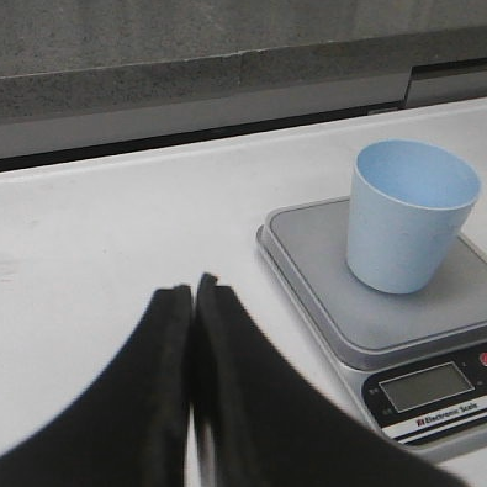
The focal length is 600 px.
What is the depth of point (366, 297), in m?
0.41
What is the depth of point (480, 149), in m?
0.63
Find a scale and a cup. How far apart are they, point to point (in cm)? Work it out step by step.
Scale: pixel (446, 368), depth: about 38.1 cm
Cup: pixel (414, 192), depth: about 42.0 cm
Gap across the image: about 10.9 cm
Depth gap = 42.0 - 38.1 = 3.9 cm
Total distance = sqrt(gap across the image^2 + depth gap^2) = sqrt(10.9^2 + 3.9^2) = 11.6 cm
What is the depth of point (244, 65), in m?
0.58
